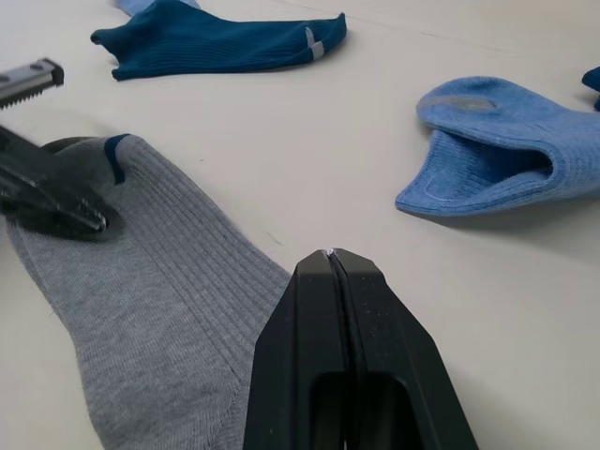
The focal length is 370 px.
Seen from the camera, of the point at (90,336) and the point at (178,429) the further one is the point at (90,336).
